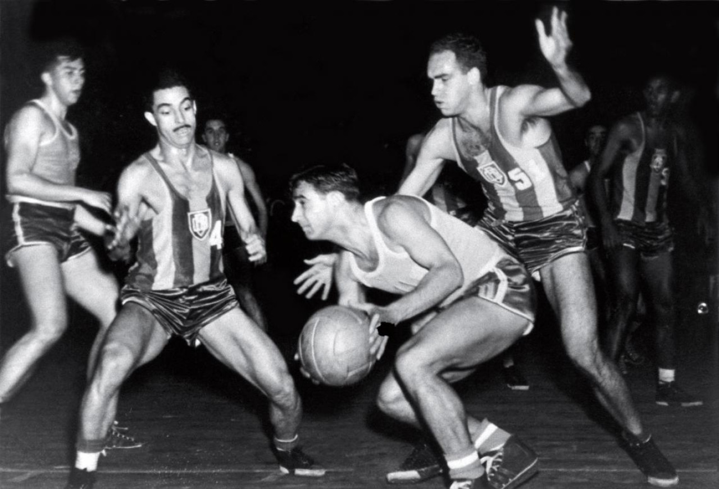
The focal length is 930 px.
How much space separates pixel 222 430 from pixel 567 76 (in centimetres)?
311

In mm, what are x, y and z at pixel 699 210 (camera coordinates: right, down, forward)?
(2987, -296, 8195)

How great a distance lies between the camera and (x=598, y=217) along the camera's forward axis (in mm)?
6883

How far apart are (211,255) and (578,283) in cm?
184

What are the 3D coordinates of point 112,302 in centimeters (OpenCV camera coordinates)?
(-138, 32, 519)

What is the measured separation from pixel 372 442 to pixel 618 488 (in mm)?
1570

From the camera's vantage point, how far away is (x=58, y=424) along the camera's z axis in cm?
606

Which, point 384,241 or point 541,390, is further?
point 541,390

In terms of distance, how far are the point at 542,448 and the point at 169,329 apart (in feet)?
7.04

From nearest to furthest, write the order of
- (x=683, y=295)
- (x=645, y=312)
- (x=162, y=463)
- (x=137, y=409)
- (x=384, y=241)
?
(x=384, y=241), (x=162, y=463), (x=137, y=409), (x=645, y=312), (x=683, y=295)

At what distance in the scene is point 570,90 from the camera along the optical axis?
13.9 ft

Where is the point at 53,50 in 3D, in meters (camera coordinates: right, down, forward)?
(-1.67, -1.06, 5.10)

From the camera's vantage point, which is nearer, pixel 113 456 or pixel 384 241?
pixel 384 241

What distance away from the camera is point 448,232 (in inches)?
172

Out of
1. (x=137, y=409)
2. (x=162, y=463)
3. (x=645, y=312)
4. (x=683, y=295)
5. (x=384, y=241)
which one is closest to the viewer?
(x=384, y=241)

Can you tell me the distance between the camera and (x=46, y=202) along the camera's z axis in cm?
512

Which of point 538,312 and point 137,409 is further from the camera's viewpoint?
point 538,312

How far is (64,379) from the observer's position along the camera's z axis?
796cm

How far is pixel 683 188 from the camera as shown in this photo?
22.1ft

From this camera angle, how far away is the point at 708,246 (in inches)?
395

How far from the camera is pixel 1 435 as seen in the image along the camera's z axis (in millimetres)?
5664

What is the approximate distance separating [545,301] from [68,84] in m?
7.64

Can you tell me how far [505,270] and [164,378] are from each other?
4401 millimetres
